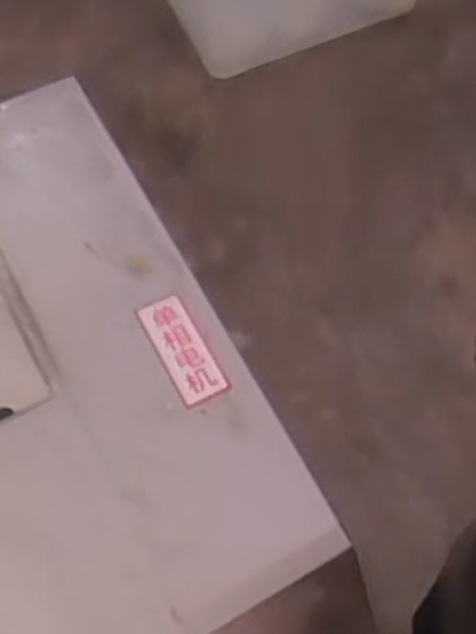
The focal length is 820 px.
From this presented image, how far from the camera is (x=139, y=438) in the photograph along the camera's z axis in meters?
0.431

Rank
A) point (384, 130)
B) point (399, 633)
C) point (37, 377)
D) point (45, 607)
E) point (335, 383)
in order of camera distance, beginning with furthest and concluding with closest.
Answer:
1. point (384, 130)
2. point (335, 383)
3. point (399, 633)
4. point (37, 377)
5. point (45, 607)

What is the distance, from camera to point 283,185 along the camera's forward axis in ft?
6.672

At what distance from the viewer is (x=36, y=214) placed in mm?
496

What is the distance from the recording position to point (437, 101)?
1.996 metres

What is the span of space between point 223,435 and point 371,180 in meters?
1.667

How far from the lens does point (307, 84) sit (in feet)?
6.770

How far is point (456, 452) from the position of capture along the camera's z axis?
1612mm

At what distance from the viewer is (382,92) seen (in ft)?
6.677

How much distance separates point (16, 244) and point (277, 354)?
1226 millimetres

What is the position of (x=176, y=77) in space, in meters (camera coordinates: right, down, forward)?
(-0.158, -0.618, 2.119)

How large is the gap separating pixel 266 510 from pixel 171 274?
5.73 inches

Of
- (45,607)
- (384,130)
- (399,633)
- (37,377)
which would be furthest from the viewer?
(384,130)

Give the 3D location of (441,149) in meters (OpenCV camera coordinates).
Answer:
(0.492, -0.405, 1.968)

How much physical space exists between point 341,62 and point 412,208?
41.7 cm

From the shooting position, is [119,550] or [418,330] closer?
[119,550]

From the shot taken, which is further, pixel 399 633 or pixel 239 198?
pixel 239 198

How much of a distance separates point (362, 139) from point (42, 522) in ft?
5.699

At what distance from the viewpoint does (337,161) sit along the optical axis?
2.021 metres

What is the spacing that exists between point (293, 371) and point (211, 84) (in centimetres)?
84.1

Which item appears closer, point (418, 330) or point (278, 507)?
point (278, 507)

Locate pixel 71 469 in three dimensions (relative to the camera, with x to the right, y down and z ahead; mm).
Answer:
(-84, 77, 422)

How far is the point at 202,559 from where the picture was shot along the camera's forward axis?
1.320ft
